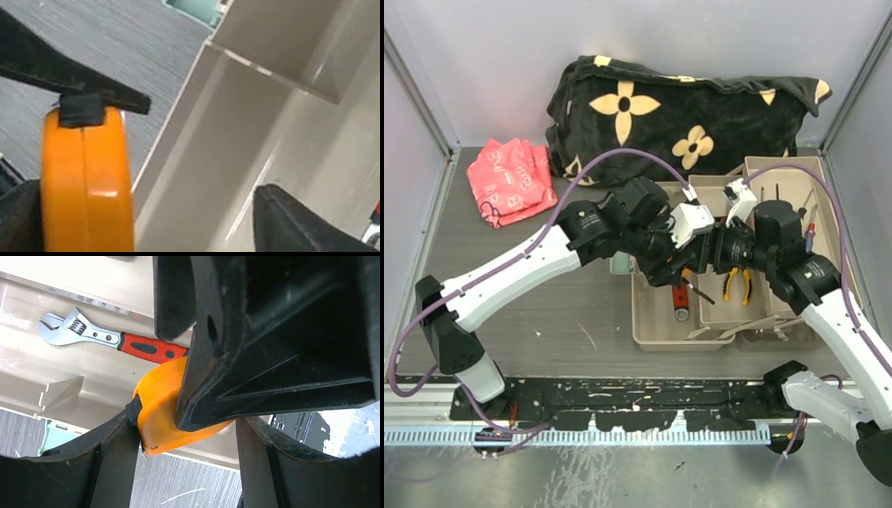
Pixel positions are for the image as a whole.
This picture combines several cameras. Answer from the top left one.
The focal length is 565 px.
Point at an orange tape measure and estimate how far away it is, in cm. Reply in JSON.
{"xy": [88, 221], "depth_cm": 12.5}
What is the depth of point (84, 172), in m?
0.127
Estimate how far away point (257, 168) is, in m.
0.390
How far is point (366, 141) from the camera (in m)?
0.353
